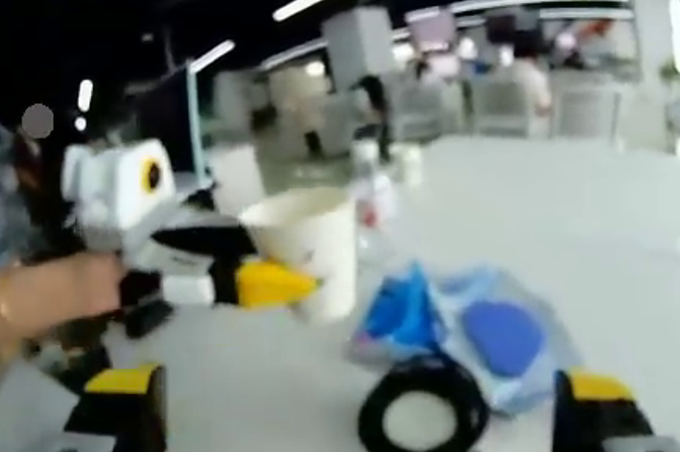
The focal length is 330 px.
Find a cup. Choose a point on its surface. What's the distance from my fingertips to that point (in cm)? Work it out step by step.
Where the fingertips would meet: at (381, 360), depth: about 12.8 cm
Cup: at (302, 229), depth: about 19.7 cm
Forward = object depth - fingertip depth = 19.7 - 12.8 = 6.9 cm
Right of the fingertips: about -4.2 cm
Down from the fingertips: about -5.2 cm
Distance = sqrt(forward^2 + right^2 + down^2) = sqrt(6.9^2 + (-4.2)^2 + (-5.2)^2) = 9.6 cm
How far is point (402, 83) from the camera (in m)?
2.818
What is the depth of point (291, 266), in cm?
20.6
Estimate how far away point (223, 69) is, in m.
5.346
